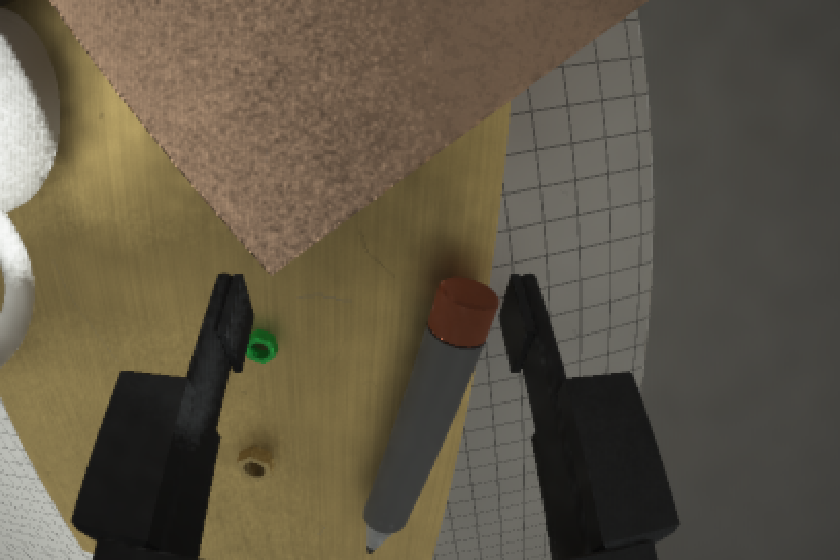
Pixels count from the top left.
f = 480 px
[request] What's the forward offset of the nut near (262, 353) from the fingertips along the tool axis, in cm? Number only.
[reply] 1.3
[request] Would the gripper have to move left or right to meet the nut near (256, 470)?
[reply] left
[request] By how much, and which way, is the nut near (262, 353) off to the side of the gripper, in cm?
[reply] 3.7 left
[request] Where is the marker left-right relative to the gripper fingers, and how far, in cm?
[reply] 1.6 right
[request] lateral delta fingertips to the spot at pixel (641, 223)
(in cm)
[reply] 8.4 right
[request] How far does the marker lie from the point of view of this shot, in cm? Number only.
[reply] 13.6
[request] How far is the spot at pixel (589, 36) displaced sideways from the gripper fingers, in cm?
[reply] 4.0 right
